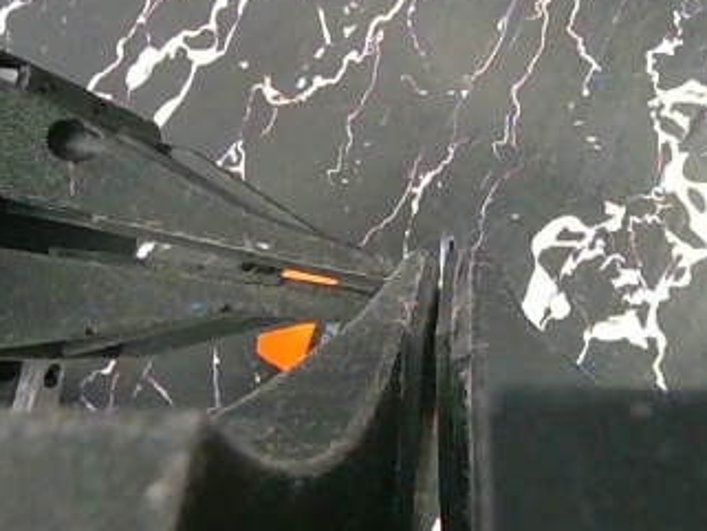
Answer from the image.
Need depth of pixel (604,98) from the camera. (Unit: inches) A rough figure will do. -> 12 inches
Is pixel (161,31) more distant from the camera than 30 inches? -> no
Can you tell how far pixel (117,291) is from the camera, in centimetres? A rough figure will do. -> 17 centimetres
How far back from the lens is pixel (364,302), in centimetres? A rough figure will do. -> 19 centimetres
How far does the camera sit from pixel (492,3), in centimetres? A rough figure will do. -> 32 centimetres
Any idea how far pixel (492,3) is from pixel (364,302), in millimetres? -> 174 millimetres
